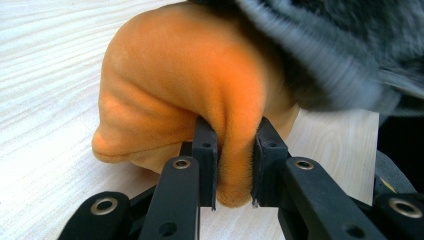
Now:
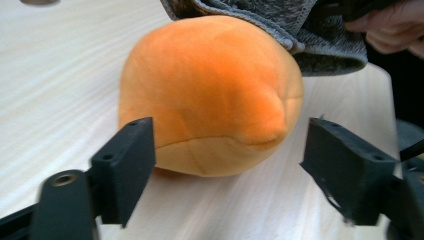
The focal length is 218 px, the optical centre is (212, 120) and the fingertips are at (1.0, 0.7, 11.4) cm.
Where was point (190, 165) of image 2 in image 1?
[159, 163]
